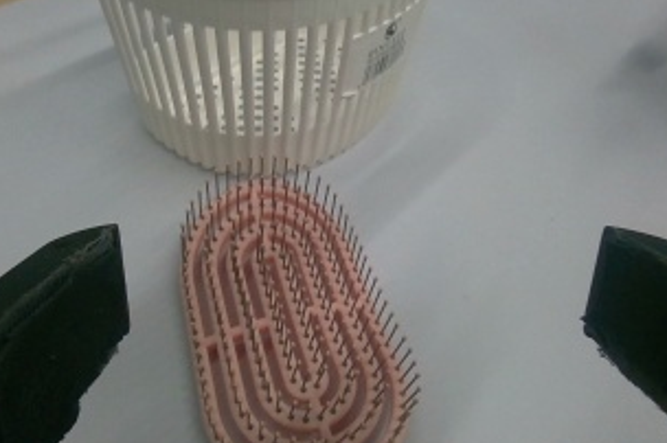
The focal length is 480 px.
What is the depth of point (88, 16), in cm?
30.6
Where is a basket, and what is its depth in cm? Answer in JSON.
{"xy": [264, 31], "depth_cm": 16.4}
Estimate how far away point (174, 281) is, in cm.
19.8
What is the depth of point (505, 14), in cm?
34.8
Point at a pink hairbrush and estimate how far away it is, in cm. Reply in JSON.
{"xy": [306, 373], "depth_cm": 16.6}
